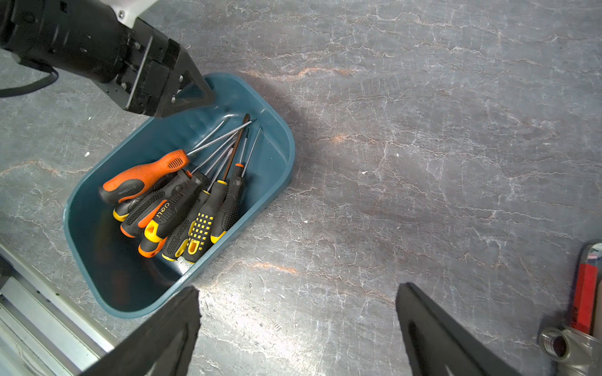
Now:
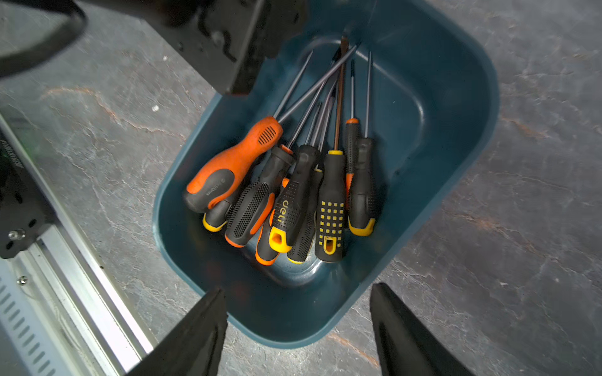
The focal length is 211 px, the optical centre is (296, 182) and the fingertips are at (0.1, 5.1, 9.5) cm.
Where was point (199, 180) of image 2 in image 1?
[115, 182]
